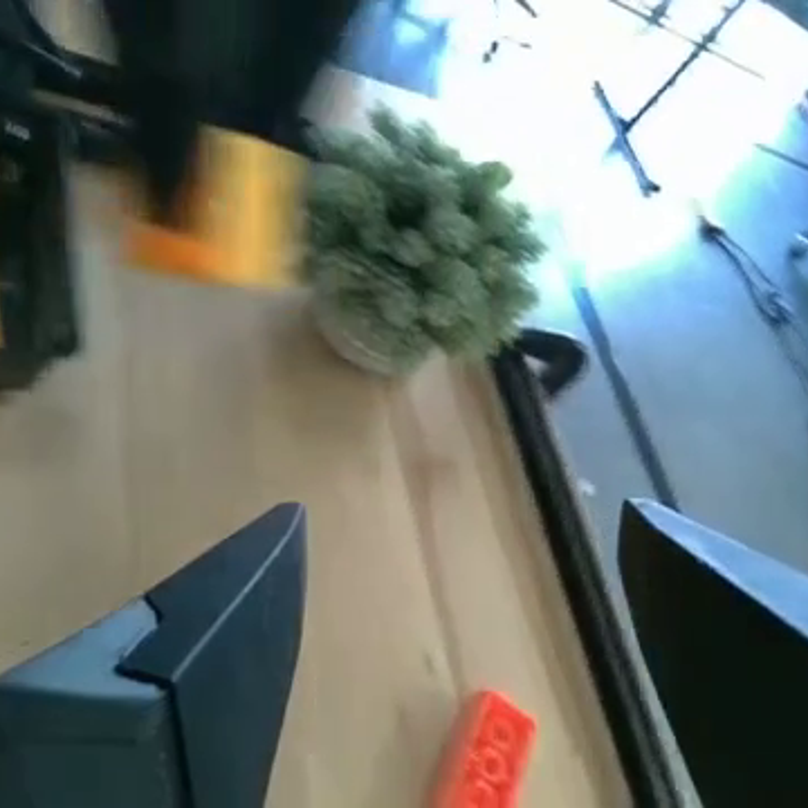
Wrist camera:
Which way and how far, horizontally and vertically, to line the fingers up with the orange block at [483, 753]? I need it in centimeters. right by 2.8, then down by 22.0
Is the green plant ball at [423, 221] inside 20 centimetres of the manipulator's finger tips? Reply YES or NO. NO
Along the approach axis only, how far from the fingertips to the orange block at [483, 753]? I need it in centimeters. Just the number. 16.8
